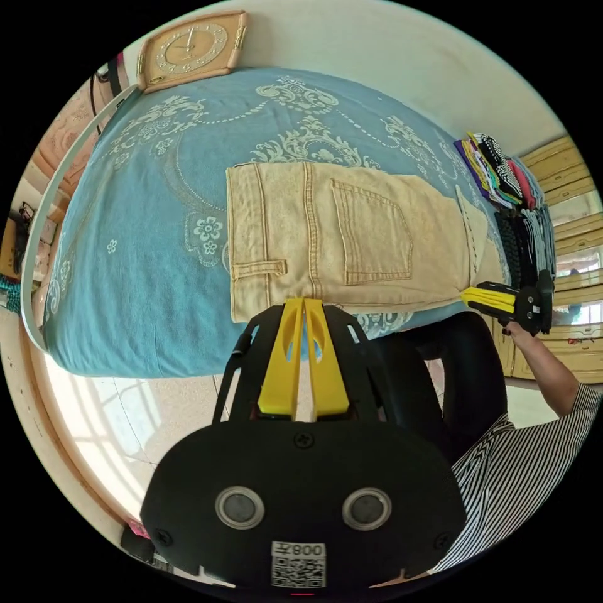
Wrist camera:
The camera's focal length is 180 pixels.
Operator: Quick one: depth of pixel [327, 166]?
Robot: 27.7 centimeters
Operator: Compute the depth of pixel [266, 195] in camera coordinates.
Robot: 24.7 centimeters
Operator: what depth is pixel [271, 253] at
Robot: 25.8 centimeters
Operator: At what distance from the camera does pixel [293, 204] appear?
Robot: 25.7 centimeters
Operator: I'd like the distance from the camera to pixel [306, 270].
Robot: 26.7 centimeters
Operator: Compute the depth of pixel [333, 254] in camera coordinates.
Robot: 27.6 centimeters
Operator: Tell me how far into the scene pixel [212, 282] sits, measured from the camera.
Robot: 25.5 centimeters
